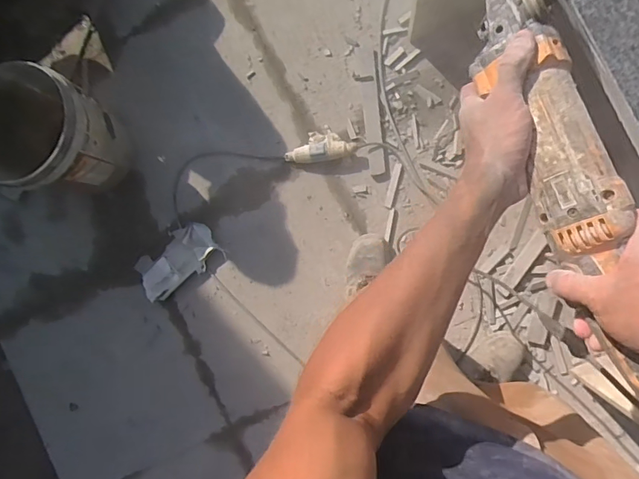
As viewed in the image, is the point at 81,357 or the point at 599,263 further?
the point at 81,357

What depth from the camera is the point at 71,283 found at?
3.756ft

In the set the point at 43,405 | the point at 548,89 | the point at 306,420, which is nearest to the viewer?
the point at 306,420

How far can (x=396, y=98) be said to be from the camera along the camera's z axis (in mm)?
1149

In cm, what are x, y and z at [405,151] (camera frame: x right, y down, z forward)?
(22.2, -22.9, 114.8)

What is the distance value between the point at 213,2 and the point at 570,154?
3.547ft

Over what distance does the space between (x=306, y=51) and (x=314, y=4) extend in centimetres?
12.7

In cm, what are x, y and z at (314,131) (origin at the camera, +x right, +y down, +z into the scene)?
(-1.6, -28.8, 115.9)

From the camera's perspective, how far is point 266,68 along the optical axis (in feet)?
3.816

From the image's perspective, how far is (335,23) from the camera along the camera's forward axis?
1.150 m

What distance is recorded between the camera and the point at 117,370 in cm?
124.1

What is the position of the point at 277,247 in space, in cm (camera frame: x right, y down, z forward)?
(-11.5, 2.0, 118.6)

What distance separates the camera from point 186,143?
45.98 inches

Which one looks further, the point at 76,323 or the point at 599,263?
the point at 76,323

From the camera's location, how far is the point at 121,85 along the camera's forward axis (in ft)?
3.868

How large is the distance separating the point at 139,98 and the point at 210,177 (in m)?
0.303

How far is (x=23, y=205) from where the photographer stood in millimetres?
1122

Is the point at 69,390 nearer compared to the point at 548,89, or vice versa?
the point at 548,89

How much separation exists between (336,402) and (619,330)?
0.700ft

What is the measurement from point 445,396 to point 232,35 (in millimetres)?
1055

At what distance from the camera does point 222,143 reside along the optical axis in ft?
3.816

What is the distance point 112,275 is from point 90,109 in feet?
1.458

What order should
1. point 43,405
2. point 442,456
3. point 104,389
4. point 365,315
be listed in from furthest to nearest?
1. point 104,389
2. point 43,405
3. point 442,456
4. point 365,315
